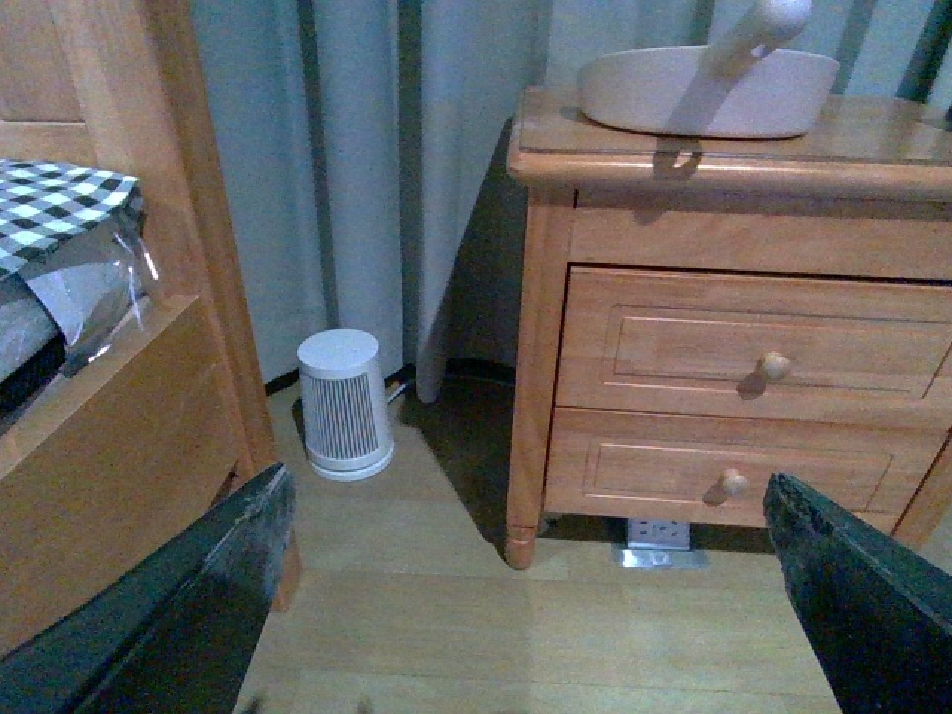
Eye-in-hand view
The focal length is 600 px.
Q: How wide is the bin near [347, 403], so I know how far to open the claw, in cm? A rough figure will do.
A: Roughly 12 centimetres
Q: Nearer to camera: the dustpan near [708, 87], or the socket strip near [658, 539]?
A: The dustpan
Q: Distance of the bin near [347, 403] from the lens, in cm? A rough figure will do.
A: Roughly 81 centimetres
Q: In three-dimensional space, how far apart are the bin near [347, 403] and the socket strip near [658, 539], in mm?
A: Roughly 438 millimetres
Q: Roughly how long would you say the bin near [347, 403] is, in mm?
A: Roughly 220 millimetres
